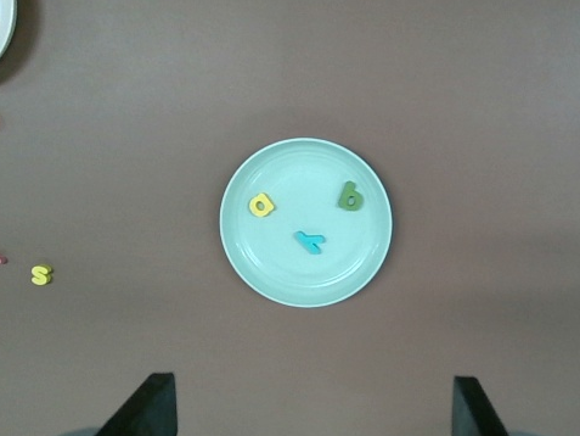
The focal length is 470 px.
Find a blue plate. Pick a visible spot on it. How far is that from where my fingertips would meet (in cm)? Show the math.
Where the fingertips would meet: at (318, 386), depth: about 16.4 cm
Blue plate: at (304, 212), depth: about 55.7 cm
Forward = object depth - fingertip depth = 55.7 - 16.4 = 39.3 cm
Right of the fingertips: about -4.2 cm
Down from the fingertips: about -6.3 cm
Distance = sqrt(forward^2 + right^2 + down^2) = sqrt(39.3^2 + (-4.2)^2 + (-6.3)^2) = 40.0 cm
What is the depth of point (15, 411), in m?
0.625
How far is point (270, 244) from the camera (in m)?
0.565
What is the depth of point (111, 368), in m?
0.610
